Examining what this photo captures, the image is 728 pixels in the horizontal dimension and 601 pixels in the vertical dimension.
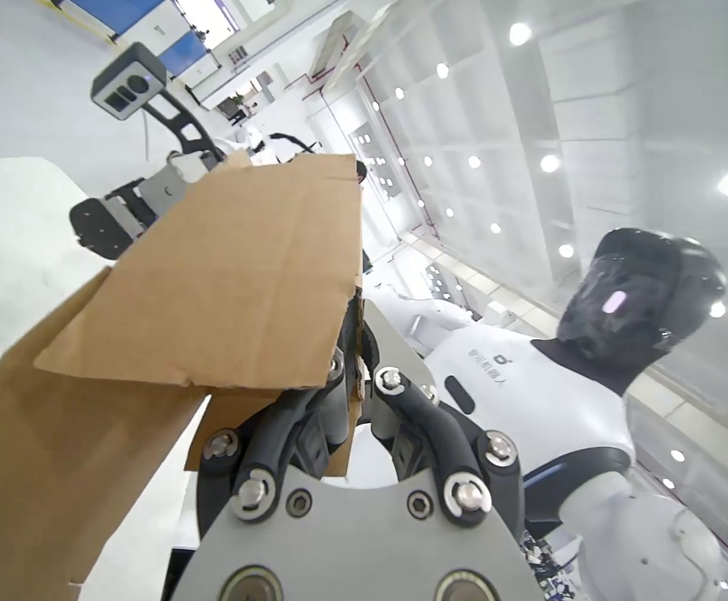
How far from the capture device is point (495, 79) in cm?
400.2

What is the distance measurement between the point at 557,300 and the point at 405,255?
3.562 meters

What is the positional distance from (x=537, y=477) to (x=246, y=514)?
39.9cm

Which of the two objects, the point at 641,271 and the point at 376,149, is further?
the point at 376,149

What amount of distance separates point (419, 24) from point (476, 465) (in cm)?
644.7

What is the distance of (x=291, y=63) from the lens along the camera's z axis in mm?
6349

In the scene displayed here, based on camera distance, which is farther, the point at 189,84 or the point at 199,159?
the point at 189,84

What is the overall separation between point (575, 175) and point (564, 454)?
15.790 feet

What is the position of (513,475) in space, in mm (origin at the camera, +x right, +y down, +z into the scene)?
(36, 42, 67)

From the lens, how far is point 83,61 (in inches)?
95.07

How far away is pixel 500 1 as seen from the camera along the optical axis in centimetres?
326.9

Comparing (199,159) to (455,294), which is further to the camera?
(455,294)

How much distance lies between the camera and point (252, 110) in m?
6.501

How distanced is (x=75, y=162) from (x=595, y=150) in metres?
5.117

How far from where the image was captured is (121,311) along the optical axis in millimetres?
75

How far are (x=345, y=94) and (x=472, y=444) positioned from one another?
8669 millimetres

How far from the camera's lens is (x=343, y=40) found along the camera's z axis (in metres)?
6.366

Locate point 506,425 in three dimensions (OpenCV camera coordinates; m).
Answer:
(0.181, 0.158, 0.359)

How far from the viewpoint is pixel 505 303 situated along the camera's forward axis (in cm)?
595.1

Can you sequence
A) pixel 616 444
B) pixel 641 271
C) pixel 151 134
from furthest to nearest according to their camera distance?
1. pixel 151 134
2. pixel 641 271
3. pixel 616 444

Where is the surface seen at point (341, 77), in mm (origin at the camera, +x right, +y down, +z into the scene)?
(-554, -5460, 6858)

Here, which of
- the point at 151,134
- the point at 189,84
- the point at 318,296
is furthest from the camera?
the point at 189,84

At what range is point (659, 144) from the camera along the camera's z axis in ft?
9.105
